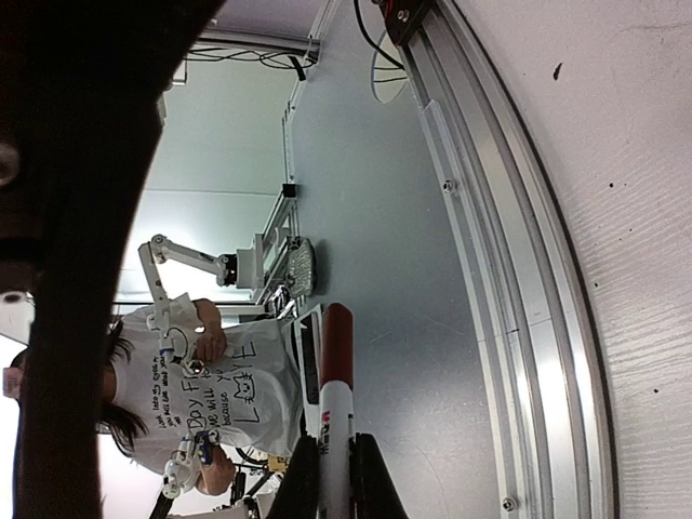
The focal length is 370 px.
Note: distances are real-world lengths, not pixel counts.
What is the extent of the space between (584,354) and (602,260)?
5.4 centimetres

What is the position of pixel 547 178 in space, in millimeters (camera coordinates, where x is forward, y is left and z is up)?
(209, -134, 52)

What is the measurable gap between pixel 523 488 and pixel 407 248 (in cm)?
23.5

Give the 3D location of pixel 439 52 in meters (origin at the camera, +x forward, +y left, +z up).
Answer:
(0.293, -0.091, 0.188)

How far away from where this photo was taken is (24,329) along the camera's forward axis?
268.1cm

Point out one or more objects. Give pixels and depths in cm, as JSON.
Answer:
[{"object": "marker", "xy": [334, 416], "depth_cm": 9.5}, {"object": "person", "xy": [207, 378], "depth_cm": 86.2}]

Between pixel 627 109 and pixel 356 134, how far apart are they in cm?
35.7

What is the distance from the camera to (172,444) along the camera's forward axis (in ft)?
2.717

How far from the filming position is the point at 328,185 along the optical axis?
0.563m

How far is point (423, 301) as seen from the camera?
1.069 ft

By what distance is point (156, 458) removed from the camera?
811mm

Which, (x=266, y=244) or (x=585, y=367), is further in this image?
(x=266, y=244)

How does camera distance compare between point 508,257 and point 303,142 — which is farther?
point 303,142

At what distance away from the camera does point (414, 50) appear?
0.331 meters

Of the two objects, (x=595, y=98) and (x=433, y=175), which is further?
(x=433, y=175)

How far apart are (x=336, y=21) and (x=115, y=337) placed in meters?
0.933

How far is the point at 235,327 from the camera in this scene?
0.996 m

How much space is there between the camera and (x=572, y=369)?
18.0 cm
